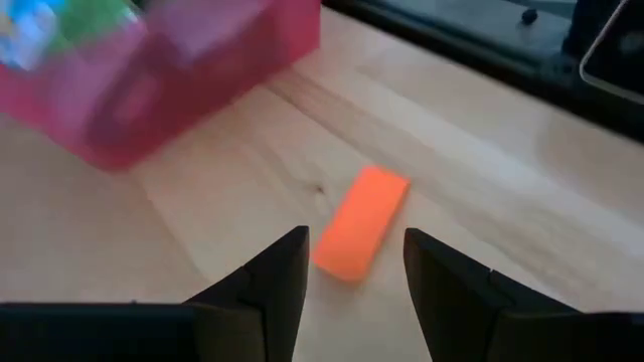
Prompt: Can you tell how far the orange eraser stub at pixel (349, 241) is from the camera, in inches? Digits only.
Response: 5.2

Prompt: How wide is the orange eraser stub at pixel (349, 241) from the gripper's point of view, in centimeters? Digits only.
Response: 2.2

